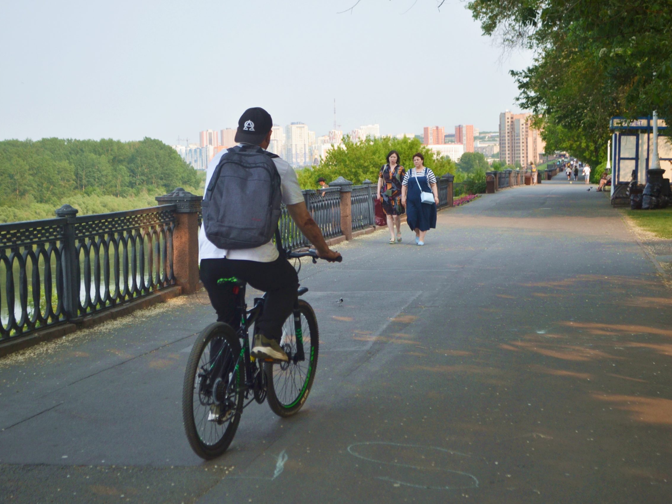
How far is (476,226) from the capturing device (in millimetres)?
19827

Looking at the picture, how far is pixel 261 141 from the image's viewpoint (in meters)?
4.29

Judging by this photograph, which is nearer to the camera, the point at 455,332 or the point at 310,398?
the point at 310,398

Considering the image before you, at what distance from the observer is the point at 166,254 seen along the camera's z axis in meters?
9.46

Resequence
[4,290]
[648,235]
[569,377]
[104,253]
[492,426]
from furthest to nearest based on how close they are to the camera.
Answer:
[648,235], [4,290], [104,253], [569,377], [492,426]

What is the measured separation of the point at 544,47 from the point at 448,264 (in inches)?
627

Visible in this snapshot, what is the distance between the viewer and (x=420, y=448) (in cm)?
417

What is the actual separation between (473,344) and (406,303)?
2167mm

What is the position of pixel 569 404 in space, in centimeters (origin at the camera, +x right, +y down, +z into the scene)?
(150, 97, 497)

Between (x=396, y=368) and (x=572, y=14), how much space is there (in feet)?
23.2

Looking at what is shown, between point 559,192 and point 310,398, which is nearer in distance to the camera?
point 310,398

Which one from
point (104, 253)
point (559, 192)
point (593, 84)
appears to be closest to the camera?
point (104, 253)

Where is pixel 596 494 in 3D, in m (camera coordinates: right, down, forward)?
(1.20, 1.11, 3.57)

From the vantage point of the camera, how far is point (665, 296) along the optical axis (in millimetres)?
9000

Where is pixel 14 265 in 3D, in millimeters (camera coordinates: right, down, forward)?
(-2932, 124, 7011)

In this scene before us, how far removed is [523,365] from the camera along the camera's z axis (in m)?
5.98

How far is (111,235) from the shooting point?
26.9 ft

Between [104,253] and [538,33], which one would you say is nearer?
[104,253]

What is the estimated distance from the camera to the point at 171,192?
10.1m

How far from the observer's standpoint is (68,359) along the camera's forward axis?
21.0ft

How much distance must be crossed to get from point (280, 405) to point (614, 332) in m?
3.81

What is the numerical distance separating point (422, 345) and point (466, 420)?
205cm

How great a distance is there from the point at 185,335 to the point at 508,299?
3.84 meters
